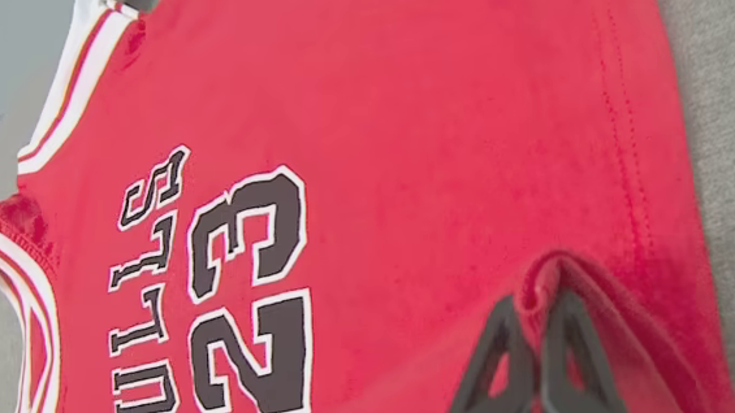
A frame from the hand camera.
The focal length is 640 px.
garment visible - YES
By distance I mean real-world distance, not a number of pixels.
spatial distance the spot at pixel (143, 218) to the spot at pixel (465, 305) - 0.191 m
